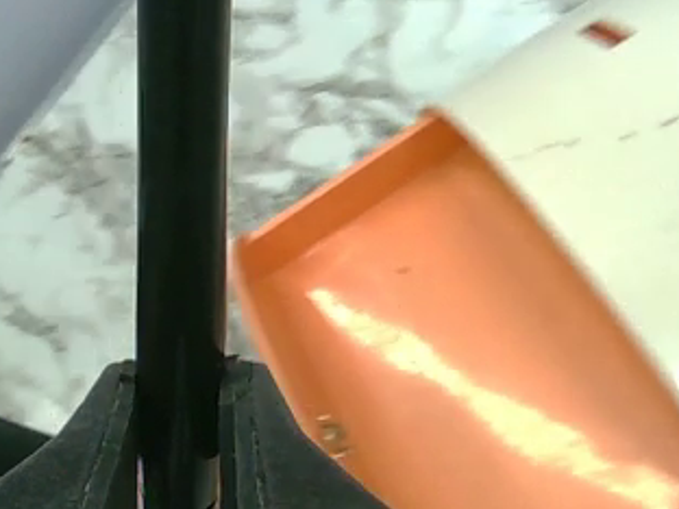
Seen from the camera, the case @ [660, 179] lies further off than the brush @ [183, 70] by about one hundred fifty-three millimetres.
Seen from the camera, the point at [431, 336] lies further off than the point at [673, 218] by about ninety millimetres.
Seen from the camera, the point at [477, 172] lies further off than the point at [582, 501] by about sixty-three millimetres.
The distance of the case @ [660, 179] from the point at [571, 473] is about one hundred seven millimetres.
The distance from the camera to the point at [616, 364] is three hundred ten millimetres.
